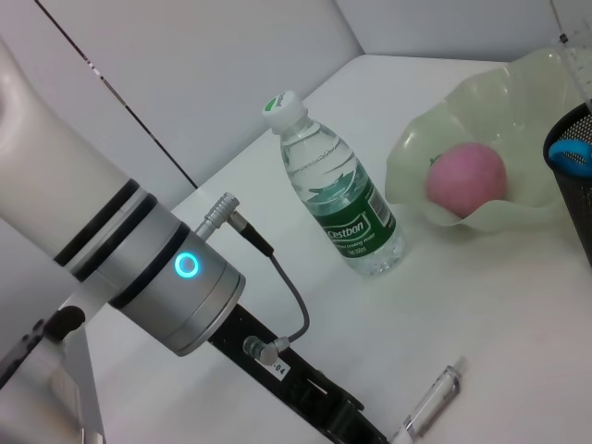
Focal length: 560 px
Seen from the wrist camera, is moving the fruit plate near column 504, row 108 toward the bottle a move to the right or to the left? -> Left
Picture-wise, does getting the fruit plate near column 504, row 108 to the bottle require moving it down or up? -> Down
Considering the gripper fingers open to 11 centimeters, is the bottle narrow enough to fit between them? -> Yes
